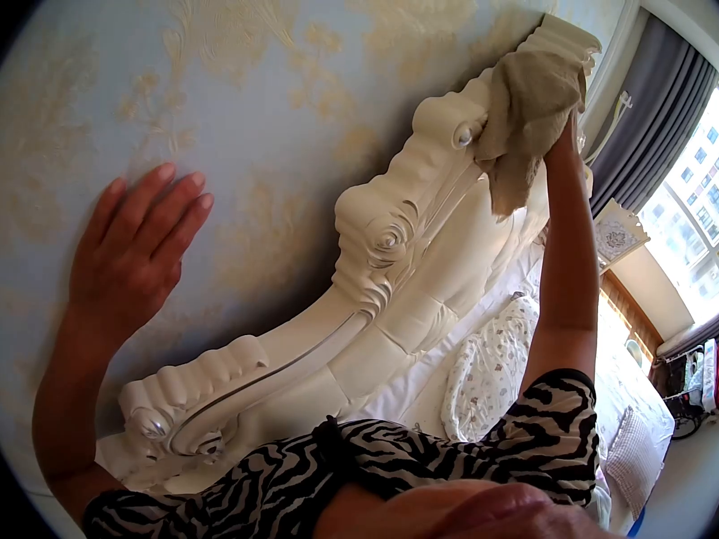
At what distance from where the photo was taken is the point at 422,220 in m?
0.306

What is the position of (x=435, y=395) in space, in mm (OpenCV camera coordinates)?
(305, 521, 1020)

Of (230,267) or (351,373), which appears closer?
(230,267)

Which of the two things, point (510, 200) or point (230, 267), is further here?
point (510, 200)

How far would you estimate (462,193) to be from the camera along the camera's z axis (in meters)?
0.331

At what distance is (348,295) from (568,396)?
290mm

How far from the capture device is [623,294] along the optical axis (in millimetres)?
2020

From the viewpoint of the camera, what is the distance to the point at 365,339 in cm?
43.0

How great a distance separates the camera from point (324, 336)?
1.168 ft

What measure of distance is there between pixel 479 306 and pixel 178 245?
133.5 centimetres

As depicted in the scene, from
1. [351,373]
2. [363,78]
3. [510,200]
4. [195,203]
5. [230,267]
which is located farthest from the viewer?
[351,373]

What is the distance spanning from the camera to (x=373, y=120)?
25.8 cm

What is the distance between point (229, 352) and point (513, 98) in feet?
1.474

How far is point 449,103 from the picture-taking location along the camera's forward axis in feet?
0.805

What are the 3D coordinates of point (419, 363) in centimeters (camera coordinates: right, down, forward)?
(24.1, 38.4, 106.5)

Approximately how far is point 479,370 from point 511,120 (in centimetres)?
97.4

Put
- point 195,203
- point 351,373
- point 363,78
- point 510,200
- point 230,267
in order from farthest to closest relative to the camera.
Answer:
point 351,373
point 510,200
point 230,267
point 363,78
point 195,203

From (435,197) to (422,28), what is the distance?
7.46 inches

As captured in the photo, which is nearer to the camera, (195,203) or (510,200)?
(195,203)

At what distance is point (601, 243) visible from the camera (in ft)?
5.070

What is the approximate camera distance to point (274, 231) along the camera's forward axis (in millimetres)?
293

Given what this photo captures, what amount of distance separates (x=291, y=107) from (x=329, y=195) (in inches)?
5.43

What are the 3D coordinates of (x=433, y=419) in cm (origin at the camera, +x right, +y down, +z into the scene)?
(28.2, 59.8, 95.7)
